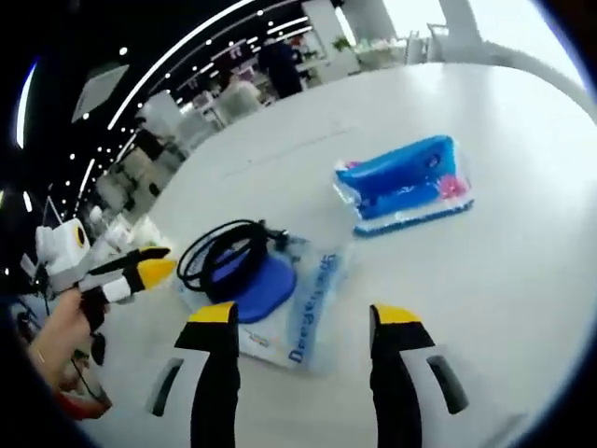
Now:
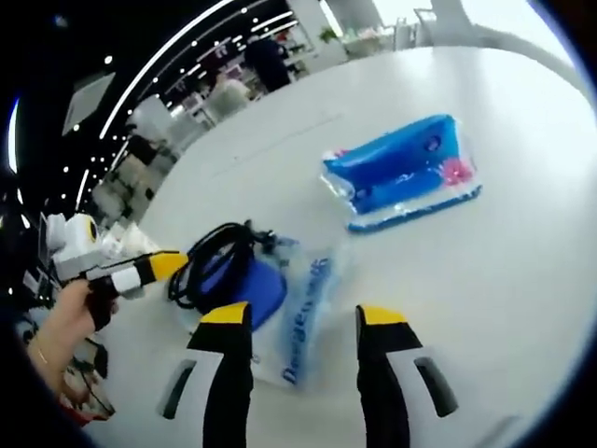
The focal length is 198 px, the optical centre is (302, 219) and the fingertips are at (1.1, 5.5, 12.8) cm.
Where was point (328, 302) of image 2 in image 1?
[335, 292]
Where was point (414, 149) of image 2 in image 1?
[416, 165]
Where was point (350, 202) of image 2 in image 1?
[357, 208]
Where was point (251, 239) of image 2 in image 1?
[265, 236]
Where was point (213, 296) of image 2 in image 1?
[223, 285]
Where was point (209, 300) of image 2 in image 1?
[219, 288]
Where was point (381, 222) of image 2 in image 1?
[382, 227]
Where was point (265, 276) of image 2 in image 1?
[277, 270]
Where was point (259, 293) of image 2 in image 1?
[270, 285]
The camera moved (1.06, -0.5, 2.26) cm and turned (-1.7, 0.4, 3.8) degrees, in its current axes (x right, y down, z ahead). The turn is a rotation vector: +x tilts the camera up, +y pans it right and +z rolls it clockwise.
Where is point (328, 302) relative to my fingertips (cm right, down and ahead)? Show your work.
Same point in image 1: (335, 292)
Lens distortion: small
With the camera's turn undone = (335, 292) rotated by (1.7, -0.4, -3.8) degrees = (338, 283)
Parallax in y = 283 − 302 = -19 px
Pixels from centre = 283 − 219 = 64 px
Depth = (focal length × move down − pixels from centre × move ahead) / parallax = (198 × (-0.5) − 64 × 2.26) / (-19) = (-99 − 144.64) / (-19) = -243.64 / (-19) = 12.8 cm
Right of the camera ≈ 1.8 cm
Down from the camera ≈ 5.7 cm
From the fingertips = (right, down, depth) − fingertips = (1.8, 5.7, 12.8) − (1.1, 5.5, 12.8) = (0.7, 0.2, 0.0) cm
Between the fingers? yes
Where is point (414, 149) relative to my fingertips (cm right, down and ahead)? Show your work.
Same point in image 1: (416, 165)
Lens distortion: too large to triangulate
Estimated depth ≈ 14.2 cm
Right of the camera ≈ 9.6 cm
Down from the camera ≈ -6.0 cm
From the fingertips = (right, down, depth) − fingertips = (9.6, -6.0, 14.2) − (1.1, 5.5, 12.8) = (8.5, -11.5, 1.4) cm
Between the fingers? no
